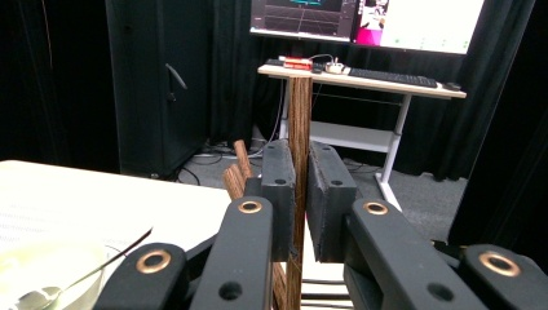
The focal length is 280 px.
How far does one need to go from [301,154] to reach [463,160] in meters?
2.364

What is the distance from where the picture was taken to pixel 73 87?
4.256ft

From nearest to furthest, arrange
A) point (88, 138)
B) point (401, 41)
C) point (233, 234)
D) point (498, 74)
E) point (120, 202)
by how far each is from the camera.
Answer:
point (233, 234), point (120, 202), point (88, 138), point (401, 41), point (498, 74)

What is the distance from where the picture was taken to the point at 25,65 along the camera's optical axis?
3.835 ft

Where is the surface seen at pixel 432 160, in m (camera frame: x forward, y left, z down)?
(2.071, -1.180, 0.043)

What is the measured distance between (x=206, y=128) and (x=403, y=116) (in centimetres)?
138.8

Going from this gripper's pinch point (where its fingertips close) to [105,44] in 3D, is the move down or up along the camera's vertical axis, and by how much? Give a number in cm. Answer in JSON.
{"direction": "up", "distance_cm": 48.8}

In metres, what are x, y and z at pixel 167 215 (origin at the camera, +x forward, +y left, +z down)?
(0.476, 0.179, 0.102)

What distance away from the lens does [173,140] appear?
1.678m

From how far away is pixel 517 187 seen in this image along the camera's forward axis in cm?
106.7

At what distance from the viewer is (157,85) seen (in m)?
1.447

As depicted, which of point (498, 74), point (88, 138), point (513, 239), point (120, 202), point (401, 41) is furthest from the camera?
point (498, 74)

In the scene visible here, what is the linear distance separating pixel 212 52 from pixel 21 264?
1.863 m

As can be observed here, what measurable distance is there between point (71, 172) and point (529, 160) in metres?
1.434

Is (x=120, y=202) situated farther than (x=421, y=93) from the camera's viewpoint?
No

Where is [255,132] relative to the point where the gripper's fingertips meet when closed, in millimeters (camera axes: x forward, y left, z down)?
(2097, 148, -185)

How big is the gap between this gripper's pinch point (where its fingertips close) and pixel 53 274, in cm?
35.7

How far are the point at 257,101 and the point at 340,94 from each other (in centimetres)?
60.2

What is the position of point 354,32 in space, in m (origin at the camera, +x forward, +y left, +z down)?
(1.625, -0.475, -0.710)

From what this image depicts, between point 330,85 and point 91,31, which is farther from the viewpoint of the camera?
point 330,85

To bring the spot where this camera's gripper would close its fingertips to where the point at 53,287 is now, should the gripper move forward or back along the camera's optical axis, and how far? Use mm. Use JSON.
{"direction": "forward", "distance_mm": 186}

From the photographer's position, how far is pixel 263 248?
2.22 inches

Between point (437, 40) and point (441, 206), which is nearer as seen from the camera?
point (437, 40)

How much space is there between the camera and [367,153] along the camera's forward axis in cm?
217.6

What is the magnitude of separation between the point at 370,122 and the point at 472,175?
911mm

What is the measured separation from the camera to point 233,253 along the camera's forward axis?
0.181 feet

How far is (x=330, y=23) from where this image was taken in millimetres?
1623
